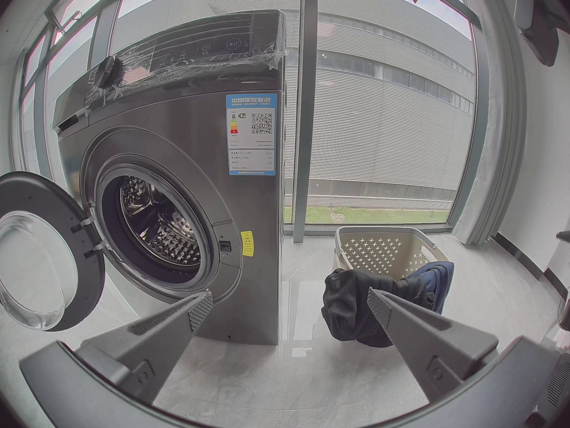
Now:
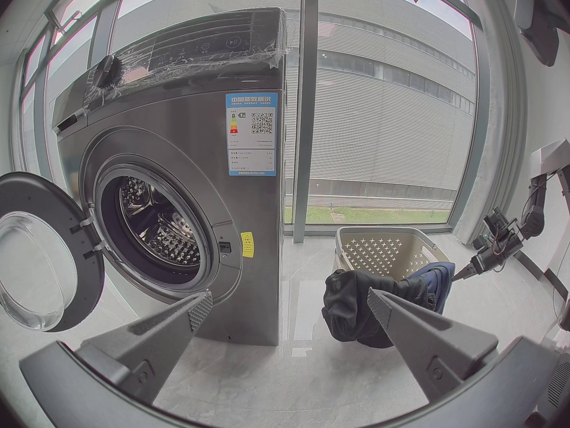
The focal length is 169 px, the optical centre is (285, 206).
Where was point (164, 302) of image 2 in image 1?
[164, 302]
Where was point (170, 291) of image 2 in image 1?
[170, 290]
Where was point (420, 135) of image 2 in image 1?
[419, 135]
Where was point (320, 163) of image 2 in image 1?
[319, 163]
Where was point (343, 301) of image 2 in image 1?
[342, 300]
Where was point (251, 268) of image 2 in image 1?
[251, 267]
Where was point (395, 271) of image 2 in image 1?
[394, 271]
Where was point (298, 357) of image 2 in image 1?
[298, 357]
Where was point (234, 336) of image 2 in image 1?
[234, 335]
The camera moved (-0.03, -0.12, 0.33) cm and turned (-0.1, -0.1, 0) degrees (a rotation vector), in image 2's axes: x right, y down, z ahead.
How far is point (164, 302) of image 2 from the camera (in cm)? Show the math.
Same point in image 1: (164, 302)
Lens distortion: too large to triangulate
Depth ≈ 38.7 cm
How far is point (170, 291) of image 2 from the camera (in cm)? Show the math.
Same point in image 1: (170, 290)
Lens distortion: too large to triangulate
Depth ≈ 36.8 cm
